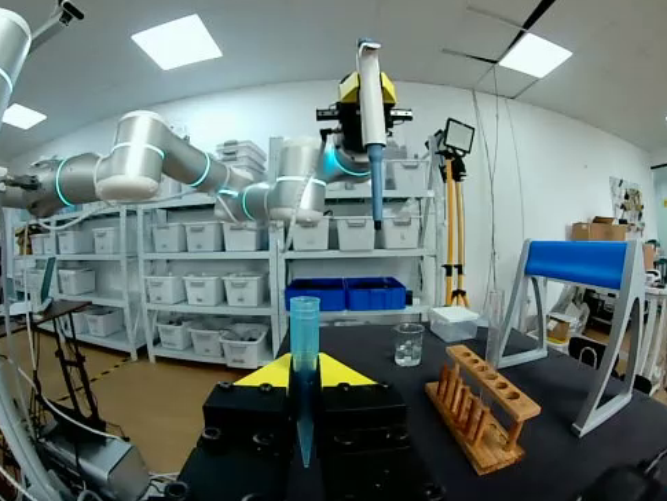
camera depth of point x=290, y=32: 6 feet
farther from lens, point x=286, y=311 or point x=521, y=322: Point x=521, y=322
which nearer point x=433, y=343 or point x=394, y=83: Point x=433, y=343
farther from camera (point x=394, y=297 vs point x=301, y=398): Point x=394, y=297
